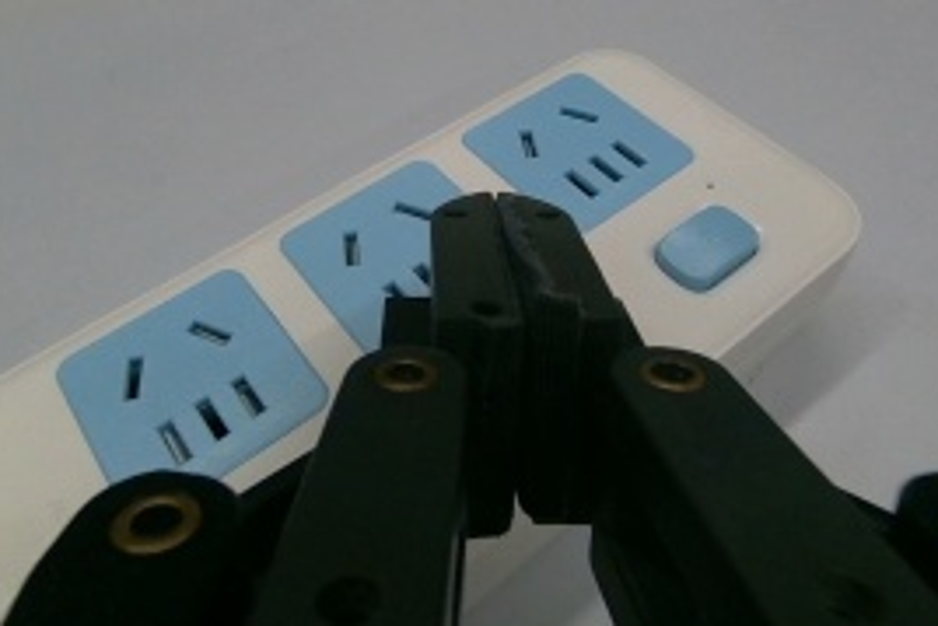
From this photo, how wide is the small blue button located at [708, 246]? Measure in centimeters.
1.2 centimeters.

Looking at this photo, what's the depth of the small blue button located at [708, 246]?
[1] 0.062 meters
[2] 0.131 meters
[2] 0.131 meters

